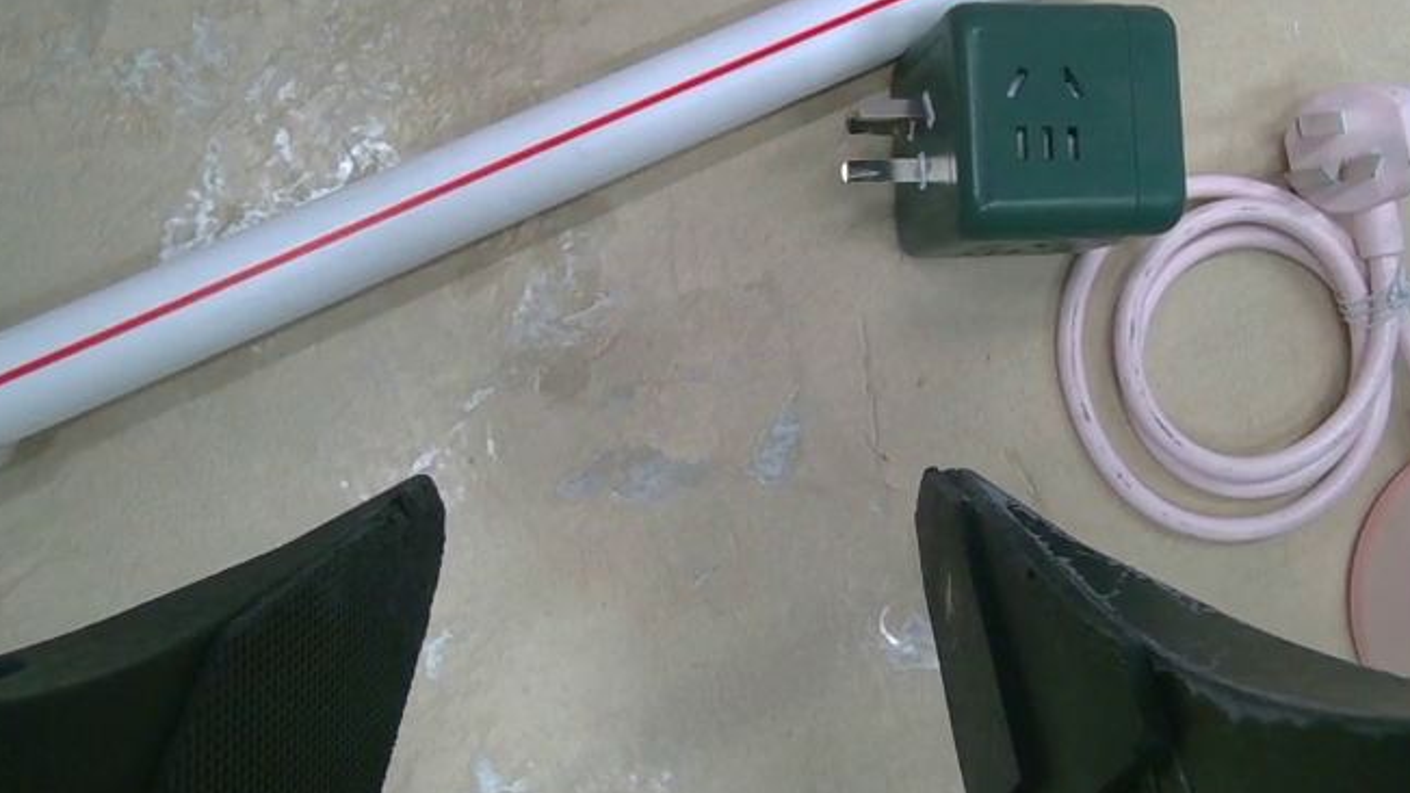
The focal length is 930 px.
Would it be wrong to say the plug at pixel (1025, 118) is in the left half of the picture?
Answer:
Yes
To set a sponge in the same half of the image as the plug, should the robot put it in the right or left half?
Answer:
Right
